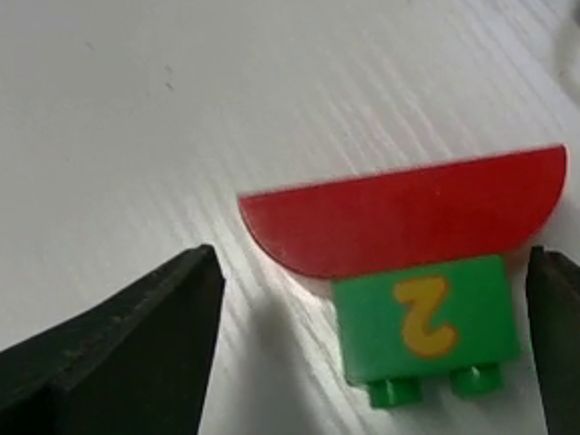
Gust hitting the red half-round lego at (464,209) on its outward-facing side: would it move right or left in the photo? Left
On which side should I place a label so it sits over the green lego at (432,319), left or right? Right
